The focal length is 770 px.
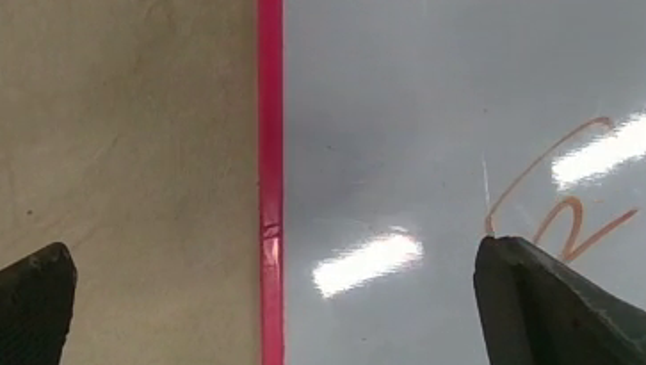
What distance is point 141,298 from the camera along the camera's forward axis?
8.05 inches

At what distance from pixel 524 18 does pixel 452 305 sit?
75mm

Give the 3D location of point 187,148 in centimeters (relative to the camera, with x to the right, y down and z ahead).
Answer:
(-3.3, -0.9, 18.9)

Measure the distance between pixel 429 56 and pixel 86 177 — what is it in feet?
0.296

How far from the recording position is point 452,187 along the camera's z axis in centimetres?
18.9

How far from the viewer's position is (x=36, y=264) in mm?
128

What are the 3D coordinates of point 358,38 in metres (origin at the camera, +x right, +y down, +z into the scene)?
(0.008, -0.034, 0.177)

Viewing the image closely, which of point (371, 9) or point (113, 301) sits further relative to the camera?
point (113, 301)

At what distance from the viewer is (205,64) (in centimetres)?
18.2

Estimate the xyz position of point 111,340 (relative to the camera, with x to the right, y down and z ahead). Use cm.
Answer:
(-5.7, 4.2, 20.9)

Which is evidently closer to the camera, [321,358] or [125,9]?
[125,9]

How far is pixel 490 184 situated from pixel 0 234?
12.5 cm

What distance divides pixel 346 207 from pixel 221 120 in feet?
0.123

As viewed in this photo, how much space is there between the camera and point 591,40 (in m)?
0.175

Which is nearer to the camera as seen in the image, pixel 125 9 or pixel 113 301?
pixel 125 9

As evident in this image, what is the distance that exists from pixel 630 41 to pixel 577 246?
0.053m

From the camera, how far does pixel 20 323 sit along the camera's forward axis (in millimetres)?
113

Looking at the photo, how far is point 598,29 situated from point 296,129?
75mm

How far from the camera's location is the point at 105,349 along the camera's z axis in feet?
0.689

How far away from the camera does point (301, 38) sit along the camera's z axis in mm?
177

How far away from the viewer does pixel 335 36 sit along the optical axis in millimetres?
177
